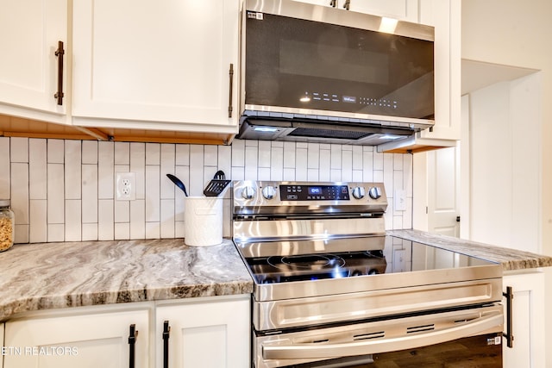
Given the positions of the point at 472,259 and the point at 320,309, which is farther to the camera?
the point at 472,259

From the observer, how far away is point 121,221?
4.18 ft

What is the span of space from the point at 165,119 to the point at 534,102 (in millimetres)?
2412

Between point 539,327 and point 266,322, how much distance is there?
114cm

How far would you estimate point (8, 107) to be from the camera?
2.74 feet

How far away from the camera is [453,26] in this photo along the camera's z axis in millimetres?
1325

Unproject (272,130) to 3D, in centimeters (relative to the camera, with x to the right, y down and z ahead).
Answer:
(-2, -23, 120)

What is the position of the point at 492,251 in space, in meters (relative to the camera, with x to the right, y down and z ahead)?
(0.92, 0.29, 1.18)

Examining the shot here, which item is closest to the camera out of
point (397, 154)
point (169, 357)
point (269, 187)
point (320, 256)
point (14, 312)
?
point (14, 312)

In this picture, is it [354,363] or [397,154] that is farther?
[397,154]

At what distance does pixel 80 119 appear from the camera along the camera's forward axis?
37.9 inches

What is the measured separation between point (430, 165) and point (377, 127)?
1.90 metres

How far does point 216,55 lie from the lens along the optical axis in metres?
1.05

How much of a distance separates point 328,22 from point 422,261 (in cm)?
97

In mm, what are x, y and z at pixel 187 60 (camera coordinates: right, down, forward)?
(-327, -456, 1026)

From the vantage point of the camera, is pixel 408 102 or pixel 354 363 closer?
pixel 354 363

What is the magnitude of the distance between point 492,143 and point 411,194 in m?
1.18

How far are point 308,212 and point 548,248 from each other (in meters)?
1.75

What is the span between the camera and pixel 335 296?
800 millimetres

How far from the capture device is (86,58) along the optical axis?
945mm

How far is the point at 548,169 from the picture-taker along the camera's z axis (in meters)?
1.89

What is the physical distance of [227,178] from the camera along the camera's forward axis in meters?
1.40

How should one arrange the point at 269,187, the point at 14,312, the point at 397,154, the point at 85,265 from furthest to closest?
the point at 397,154, the point at 269,187, the point at 85,265, the point at 14,312
